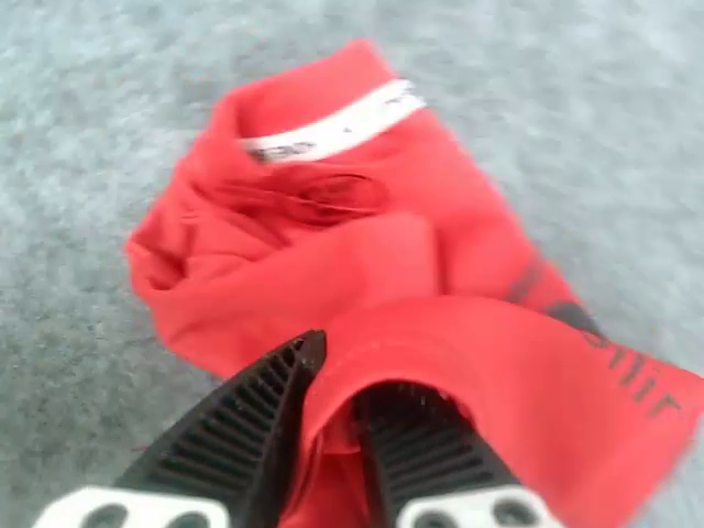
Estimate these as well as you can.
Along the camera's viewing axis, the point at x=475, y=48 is 186mm out.
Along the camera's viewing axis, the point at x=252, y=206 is 150mm out.
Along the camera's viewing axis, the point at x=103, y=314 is 160mm out.
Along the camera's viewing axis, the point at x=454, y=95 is 184mm out.
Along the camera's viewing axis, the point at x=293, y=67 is 173mm out.
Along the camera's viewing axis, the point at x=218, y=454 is 85mm out.
